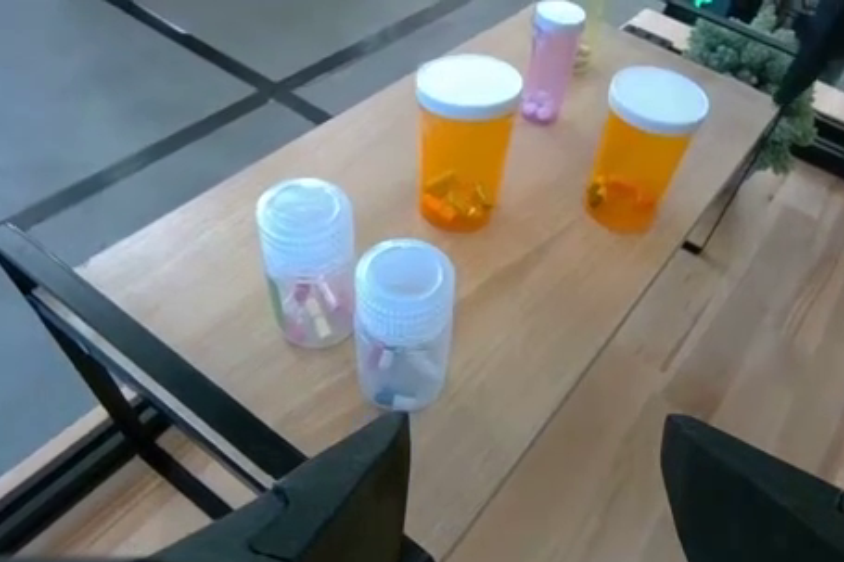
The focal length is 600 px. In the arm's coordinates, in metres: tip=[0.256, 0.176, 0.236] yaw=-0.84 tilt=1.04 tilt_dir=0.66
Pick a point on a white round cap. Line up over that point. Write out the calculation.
White round cap: at (466, 84)
Where the gripper would land: below the picture
Gap right in the picture ~ -0.019 m
Gap up in the picture ~ 0.187 m
Picture right, in the arm's axes = (cos(yaw), sin(yaw)) = (cos(-0.84), sin(-0.84)) = (0.667, -0.745)
Picture up, in the arm's axes = (-sin(yaw), cos(yaw)) = (0.745, 0.667)
Move = gap right * picture right + gap up * picture up = -0.019 * (0.667, -0.745) + 0.187 * (0.745, 0.667) = (0.127, 0.139) m
New position = tip + move = (0.256, 0.176) + (0.127, 0.139) = (0.383, 0.315) m
Length of the move = sqrt(0.127**2 + 0.139**2) = 0.188 m
Lined up to begin with (within 0.02 m)? 0.188 >= 0.02, so no
